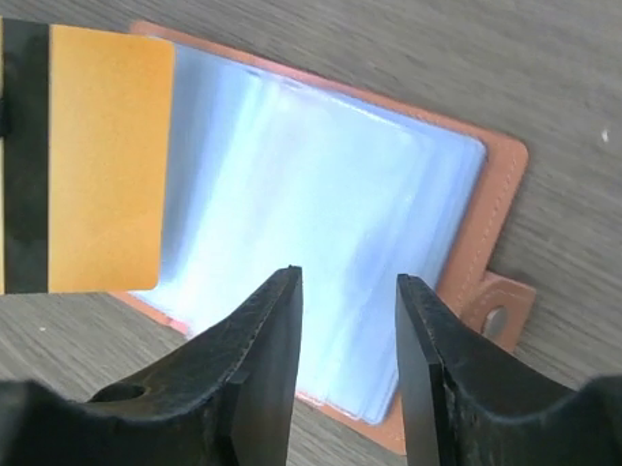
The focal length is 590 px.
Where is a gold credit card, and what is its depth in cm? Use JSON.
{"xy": [72, 173], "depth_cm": 18.1}
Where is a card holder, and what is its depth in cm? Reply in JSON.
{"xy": [489, 299], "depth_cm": 17.8}
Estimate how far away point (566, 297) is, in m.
0.173
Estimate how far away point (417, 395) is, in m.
0.096
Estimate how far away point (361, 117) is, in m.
0.192
